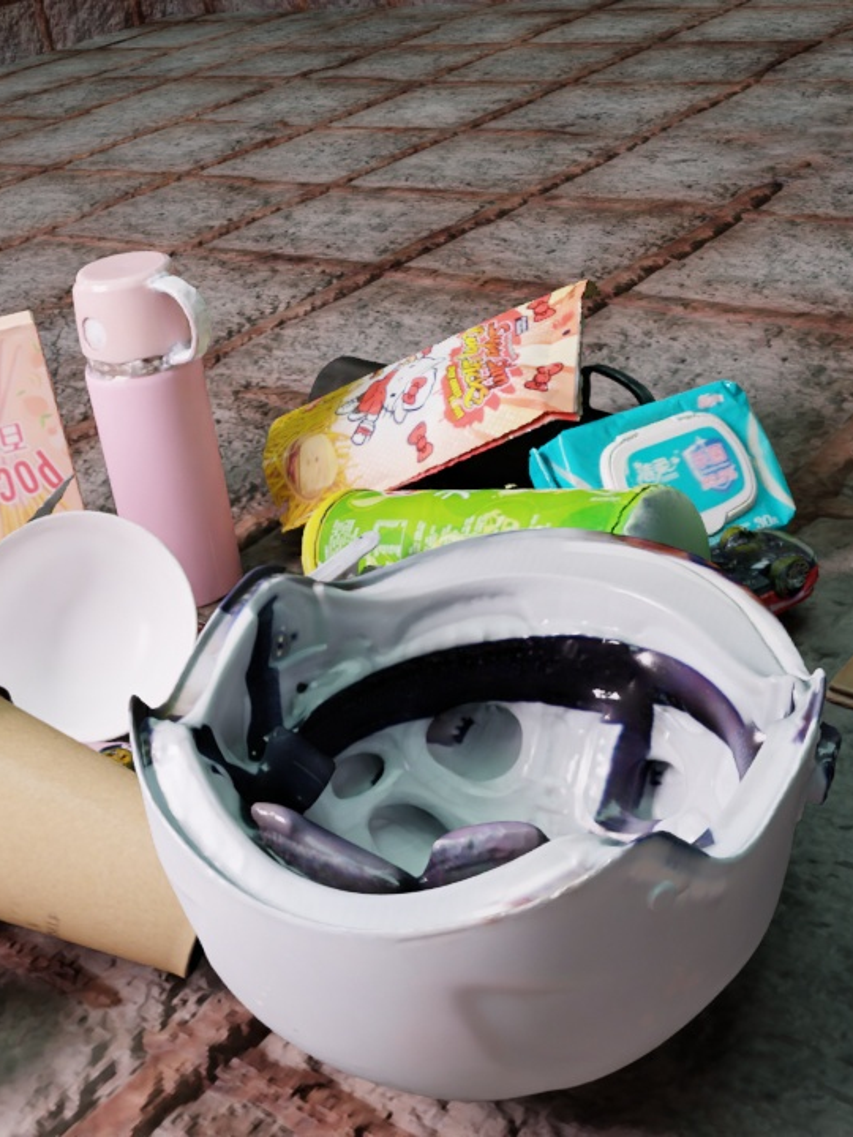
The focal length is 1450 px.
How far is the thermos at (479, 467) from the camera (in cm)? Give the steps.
Opposite edges: (310, 390), (655, 399)
Physical size across the line of sight ≈ 21.6 cm
Apparent size = √((655 - 310)² + (399 - 390)²) = 345 px
Distance = focal length × physical size / apparent size = 1450 × 21.6 / 345 = 90.8 cm
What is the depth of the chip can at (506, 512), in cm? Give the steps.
Opposite edges: (302, 532), (702, 522)
Physical size across the line of sight ≈ 19.9 cm
Apparent size = √((702 - 302)² + (532 - 522)²) = 400 px
Distance = focal length × physical size / apparent size = 1450 × 19.9 / 400 = 72.1 cm
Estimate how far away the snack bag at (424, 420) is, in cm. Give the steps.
Opposite edges: (264, 474), (580, 348)
Physical size across the line of sight ≈ 19.8 cm
Apparent size = √((580 - 264)² + (474 - 348)²) = 340 px
Distance = focal length × physical size / apparent size = 1450 × 19.8 / 340 = 84.4 cm
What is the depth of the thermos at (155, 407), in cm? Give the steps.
Opposite edges: (139, 250), (197, 605)
Physical size across the line of sight ≈ 20.2 cm
Apparent size = √((197 - 139)² + (605 - 250)²) = 360 px
Distance = focal length × physical size / apparent size = 1450 × 20.2 / 360 = 81.4 cm
